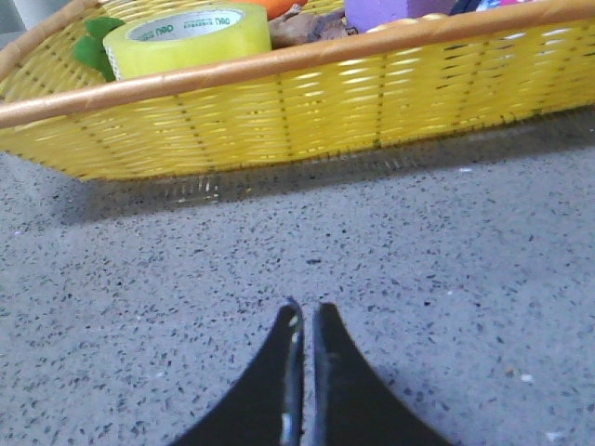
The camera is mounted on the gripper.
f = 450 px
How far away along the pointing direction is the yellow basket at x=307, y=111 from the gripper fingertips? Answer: Approximately 0.121 m
